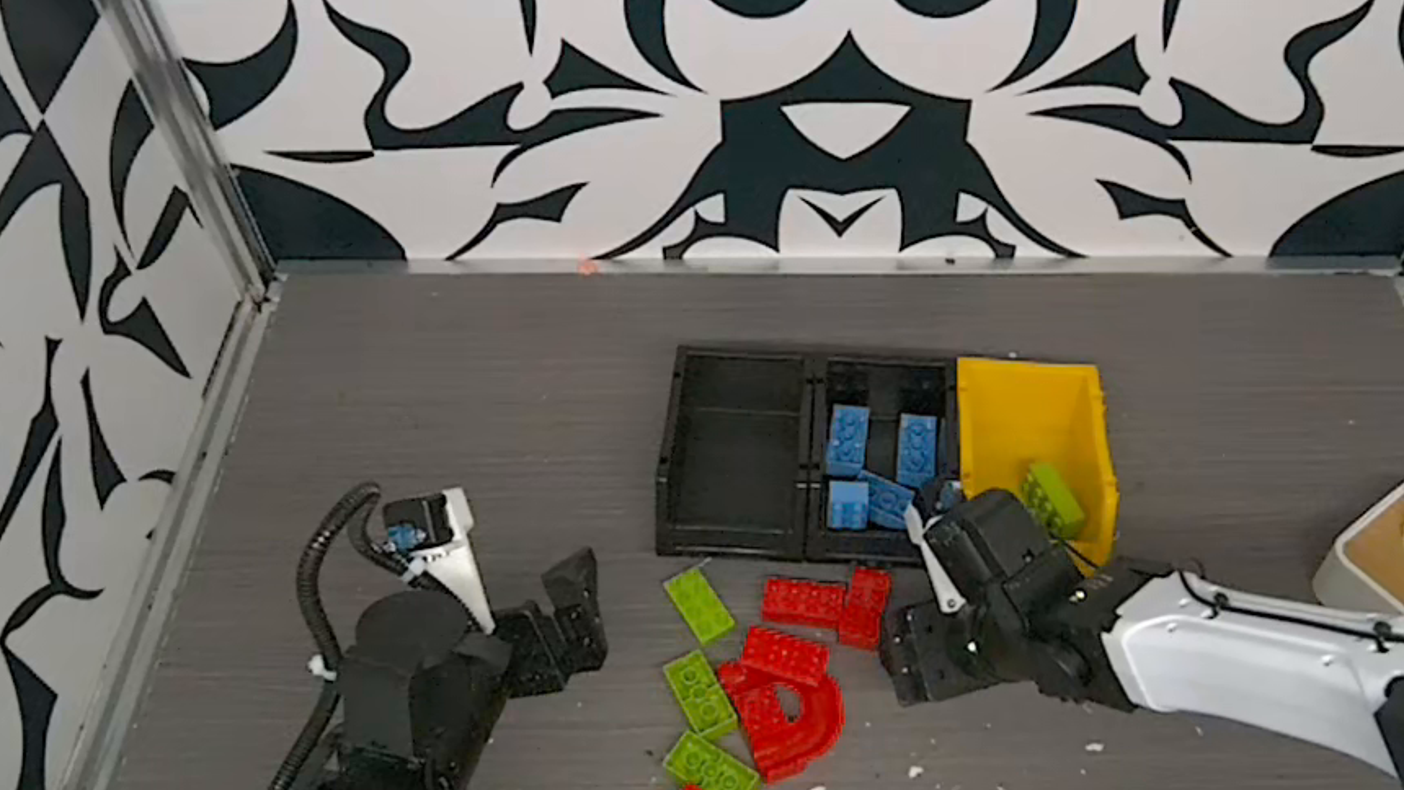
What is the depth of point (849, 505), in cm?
99.5
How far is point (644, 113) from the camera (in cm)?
115.2
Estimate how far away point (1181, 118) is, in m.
1.168
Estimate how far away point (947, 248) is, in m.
1.277
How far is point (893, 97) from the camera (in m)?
1.137
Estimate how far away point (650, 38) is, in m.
1.093
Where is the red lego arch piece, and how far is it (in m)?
(790, 707), 0.941 m
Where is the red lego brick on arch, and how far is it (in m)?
(786, 653), 0.933 m
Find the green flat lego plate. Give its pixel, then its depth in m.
(691, 593), 1.002 m
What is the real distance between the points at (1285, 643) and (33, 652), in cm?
87.2
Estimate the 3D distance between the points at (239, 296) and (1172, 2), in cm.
94.9
